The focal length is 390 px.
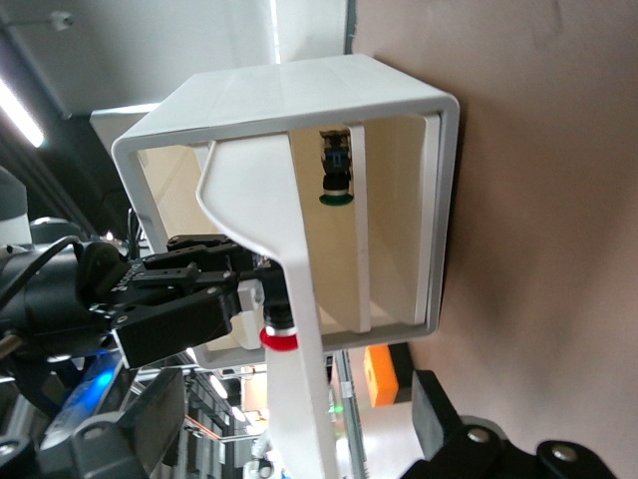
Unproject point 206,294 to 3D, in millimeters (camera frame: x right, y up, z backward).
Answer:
(-80, -35, -267)

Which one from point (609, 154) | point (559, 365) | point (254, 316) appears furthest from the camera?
point (254, 316)

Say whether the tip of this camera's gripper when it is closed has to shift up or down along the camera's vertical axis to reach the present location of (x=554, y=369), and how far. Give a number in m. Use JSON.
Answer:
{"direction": "down", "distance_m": 0.020}

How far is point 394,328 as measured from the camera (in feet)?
1.55

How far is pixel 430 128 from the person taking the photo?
1.113 feet

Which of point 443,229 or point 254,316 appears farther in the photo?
point 254,316

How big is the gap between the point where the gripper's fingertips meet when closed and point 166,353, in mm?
136

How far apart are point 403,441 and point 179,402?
67.6cm

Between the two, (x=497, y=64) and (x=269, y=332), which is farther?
(x=269, y=332)

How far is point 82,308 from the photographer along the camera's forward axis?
27.4 centimetres

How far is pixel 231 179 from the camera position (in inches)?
10.05

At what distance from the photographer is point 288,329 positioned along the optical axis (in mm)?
322

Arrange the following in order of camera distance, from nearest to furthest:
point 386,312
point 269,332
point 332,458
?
1. point 332,458
2. point 269,332
3. point 386,312

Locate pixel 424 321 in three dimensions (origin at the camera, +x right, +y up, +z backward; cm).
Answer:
(12.4, -9.5, -47.0)

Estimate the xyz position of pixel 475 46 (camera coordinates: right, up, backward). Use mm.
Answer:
(122, 157, -306)

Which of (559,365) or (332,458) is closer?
(332,458)

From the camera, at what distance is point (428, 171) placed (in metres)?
0.36

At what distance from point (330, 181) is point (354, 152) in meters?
0.08

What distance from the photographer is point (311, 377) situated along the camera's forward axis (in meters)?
0.20

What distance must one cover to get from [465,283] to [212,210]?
261mm

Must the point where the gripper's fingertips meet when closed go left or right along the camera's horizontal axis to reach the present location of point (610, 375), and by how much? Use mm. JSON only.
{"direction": "right", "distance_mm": 164}

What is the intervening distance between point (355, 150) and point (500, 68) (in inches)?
4.99

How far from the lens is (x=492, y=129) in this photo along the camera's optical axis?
0.29m

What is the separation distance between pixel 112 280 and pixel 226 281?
9.5 cm

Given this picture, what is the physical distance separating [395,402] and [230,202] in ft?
1.65

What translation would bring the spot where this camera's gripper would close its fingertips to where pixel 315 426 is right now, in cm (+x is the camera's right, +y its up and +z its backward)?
(0.7, -3.6, -4.3)

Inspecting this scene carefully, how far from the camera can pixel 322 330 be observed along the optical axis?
1.562 feet
